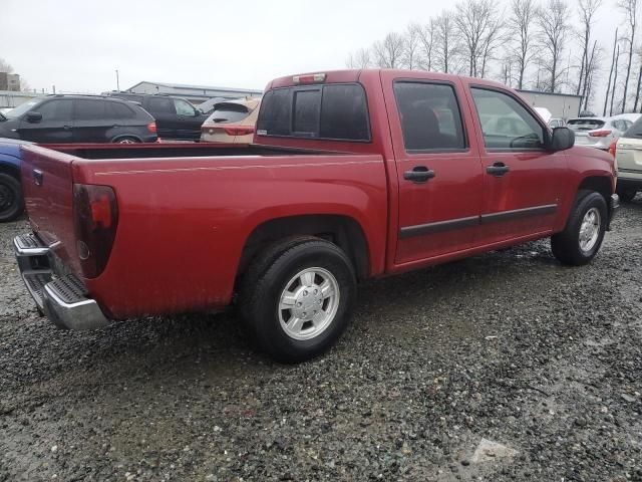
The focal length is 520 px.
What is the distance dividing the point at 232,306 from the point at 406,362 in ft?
3.74

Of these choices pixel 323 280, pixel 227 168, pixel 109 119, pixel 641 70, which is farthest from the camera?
pixel 641 70

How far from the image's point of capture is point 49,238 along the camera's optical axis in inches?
122

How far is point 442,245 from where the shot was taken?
3.93 m

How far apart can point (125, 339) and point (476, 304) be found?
271cm

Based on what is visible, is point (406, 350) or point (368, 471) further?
point (406, 350)

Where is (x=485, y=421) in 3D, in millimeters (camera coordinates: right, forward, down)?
(841, 2664, 923)

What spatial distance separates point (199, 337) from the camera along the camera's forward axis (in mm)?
3584

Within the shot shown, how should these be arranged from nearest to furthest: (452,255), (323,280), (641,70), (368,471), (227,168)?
(368,471)
(227,168)
(323,280)
(452,255)
(641,70)

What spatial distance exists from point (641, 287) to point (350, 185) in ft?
10.6

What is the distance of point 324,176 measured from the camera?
3.10 m

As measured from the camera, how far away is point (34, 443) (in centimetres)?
245

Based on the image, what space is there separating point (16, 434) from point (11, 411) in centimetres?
23

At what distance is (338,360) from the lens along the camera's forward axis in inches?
129

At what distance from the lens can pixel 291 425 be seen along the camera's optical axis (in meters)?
2.62

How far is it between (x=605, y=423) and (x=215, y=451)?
6.44ft

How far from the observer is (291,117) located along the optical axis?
426 centimetres

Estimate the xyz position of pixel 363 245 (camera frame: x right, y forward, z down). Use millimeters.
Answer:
(281, 3428, 30)

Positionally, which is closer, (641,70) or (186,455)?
(186,455)

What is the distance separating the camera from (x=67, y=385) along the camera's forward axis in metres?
2.95

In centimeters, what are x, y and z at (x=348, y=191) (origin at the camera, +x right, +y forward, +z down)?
(17, 321, -31)

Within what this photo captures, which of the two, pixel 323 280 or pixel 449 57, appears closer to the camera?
pixel 323 280

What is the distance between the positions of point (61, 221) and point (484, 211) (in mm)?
2999
